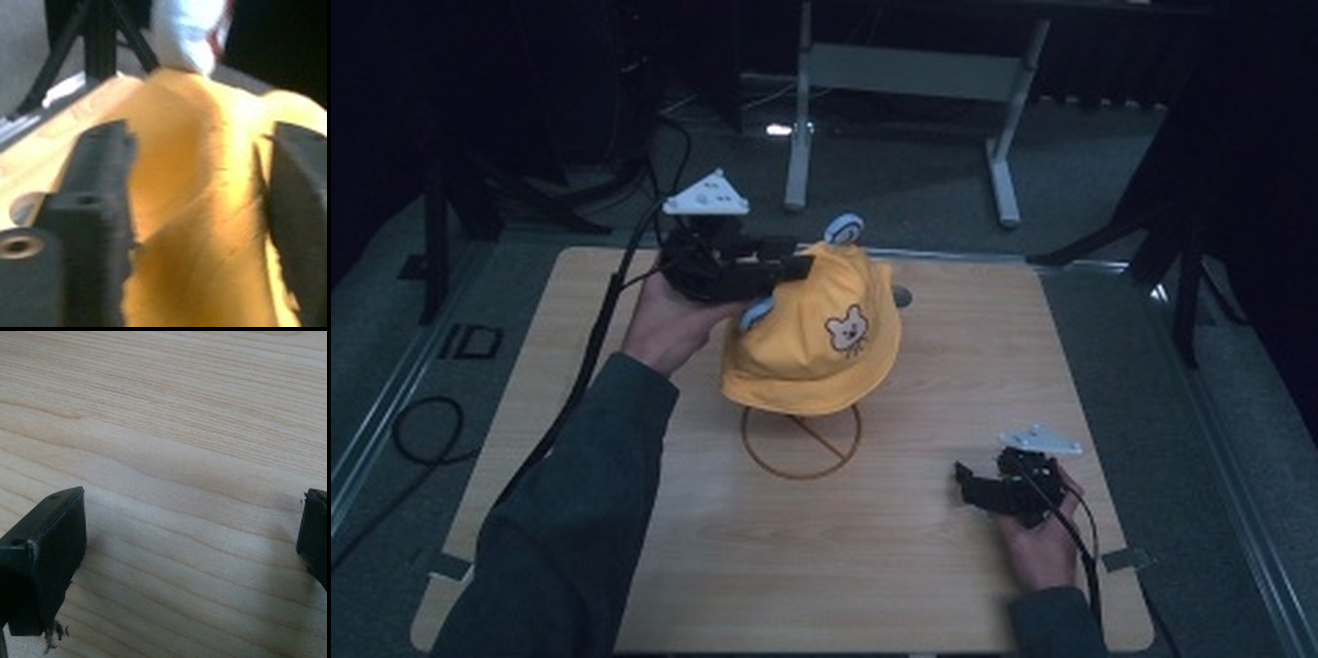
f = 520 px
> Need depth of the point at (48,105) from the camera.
1.61 meters
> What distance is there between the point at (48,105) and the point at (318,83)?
0.81 meters
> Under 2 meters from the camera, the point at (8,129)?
yes
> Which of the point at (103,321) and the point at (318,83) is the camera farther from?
the point at (318,83)
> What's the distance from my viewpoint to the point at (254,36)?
1.36 meters
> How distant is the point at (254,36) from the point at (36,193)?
1.00 meters
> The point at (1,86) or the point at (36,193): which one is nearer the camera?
the point at (36,193)
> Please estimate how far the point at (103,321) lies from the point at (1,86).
1.72 meters
